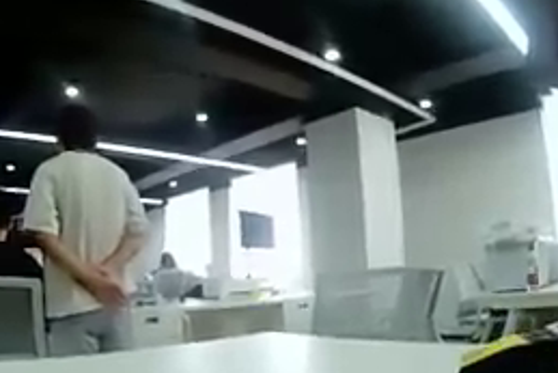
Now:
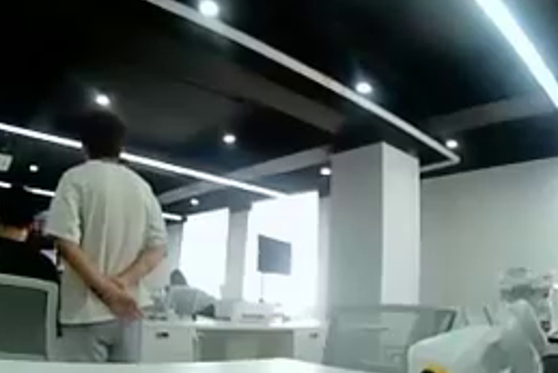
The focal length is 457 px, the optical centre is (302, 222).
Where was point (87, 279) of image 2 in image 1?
[70, 271]
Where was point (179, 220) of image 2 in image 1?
[160, 204]
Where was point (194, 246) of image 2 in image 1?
[177, 229]
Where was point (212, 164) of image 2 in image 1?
[187, 145]
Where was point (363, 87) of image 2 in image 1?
[331, 54]
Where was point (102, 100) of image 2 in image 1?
[72, 92]
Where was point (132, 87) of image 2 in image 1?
[101, 76]
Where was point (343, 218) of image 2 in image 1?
[323, 187]
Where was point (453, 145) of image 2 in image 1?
[427, 105]
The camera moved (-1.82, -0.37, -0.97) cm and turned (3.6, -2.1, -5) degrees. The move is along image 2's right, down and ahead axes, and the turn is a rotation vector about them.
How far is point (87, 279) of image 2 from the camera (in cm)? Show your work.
Same point in image 1: (70, 271)
Lens distortion: too large to triangulate
Depth ≈ 145.2 cm
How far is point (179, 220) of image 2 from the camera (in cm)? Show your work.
Same point in image 1: (160, 204)
Lens distortion: small
Corrected for the turn = (160, 204) rotated by (-3.6, 2.1, 5) degrees = (179, 221)
Shift in y = 221 − 220 = 1 px, too small to triangulate
Depth ≈ 599.7 cm
